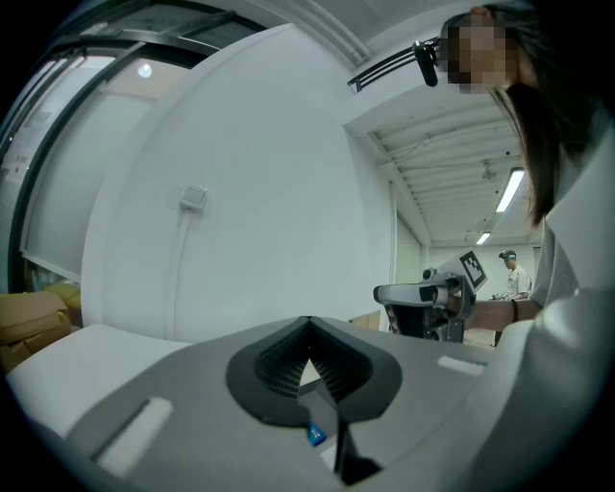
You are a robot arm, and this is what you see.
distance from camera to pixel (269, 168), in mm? 674
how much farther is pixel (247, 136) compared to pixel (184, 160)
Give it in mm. 166
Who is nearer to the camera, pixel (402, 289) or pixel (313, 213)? pixel (402, 289)
